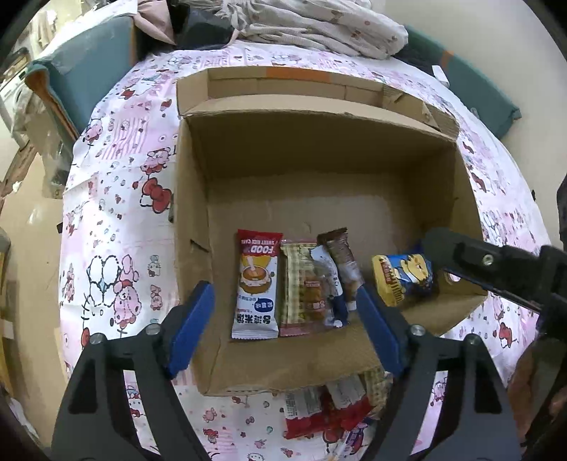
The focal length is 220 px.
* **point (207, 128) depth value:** 14.0 cm
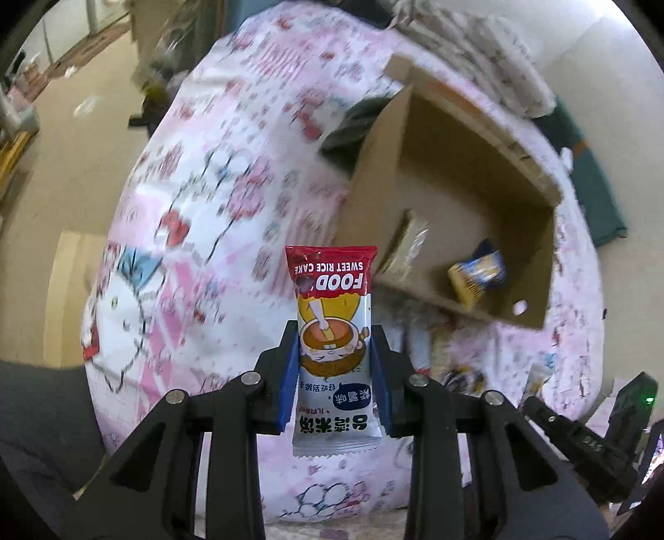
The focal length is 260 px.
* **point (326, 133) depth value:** 30.7 cm
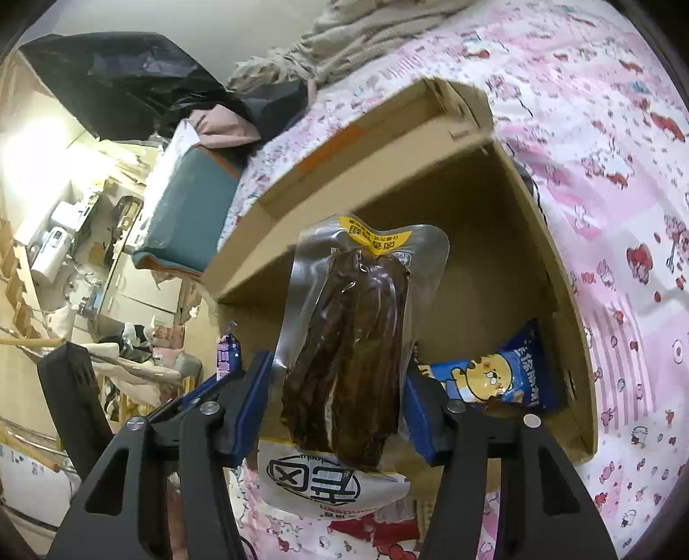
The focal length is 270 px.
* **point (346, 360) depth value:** 9.7 cm
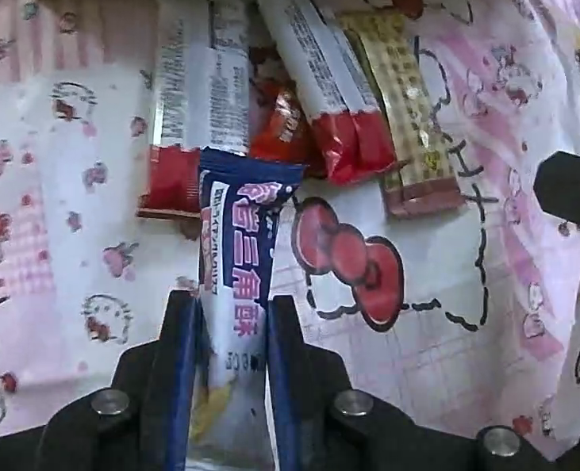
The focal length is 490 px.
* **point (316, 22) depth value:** 18.4 cm
